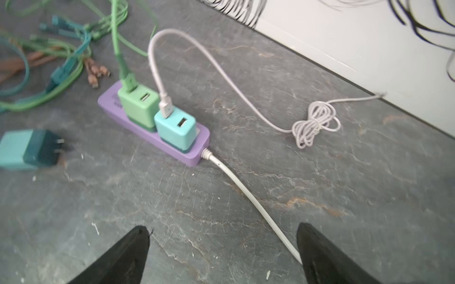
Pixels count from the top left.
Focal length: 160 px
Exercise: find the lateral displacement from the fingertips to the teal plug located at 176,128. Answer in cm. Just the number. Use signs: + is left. +4.7
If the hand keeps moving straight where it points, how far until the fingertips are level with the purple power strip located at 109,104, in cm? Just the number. 15.8
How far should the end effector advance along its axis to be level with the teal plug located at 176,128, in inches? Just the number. 3.7
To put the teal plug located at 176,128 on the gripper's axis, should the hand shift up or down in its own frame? up
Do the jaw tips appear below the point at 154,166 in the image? yep
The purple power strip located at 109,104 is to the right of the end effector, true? nope
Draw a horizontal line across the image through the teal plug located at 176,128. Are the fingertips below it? yep
